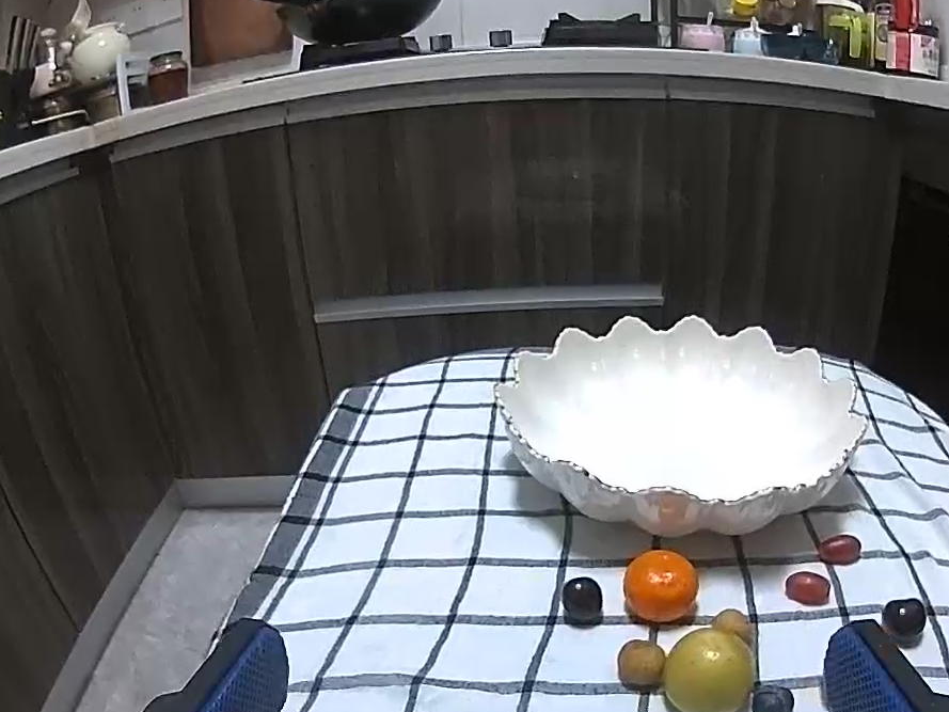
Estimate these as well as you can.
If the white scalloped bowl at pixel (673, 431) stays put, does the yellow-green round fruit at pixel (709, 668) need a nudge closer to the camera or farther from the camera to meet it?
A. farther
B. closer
A.
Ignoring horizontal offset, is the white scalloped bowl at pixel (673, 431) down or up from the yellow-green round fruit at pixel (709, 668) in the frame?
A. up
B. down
A.
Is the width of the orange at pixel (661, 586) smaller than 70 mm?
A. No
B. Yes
B.
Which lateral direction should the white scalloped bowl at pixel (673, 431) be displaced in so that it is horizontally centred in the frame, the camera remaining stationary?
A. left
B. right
A.
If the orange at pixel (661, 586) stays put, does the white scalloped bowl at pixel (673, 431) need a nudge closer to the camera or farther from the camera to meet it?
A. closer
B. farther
A.
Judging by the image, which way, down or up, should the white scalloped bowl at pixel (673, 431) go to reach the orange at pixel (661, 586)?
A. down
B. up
A.
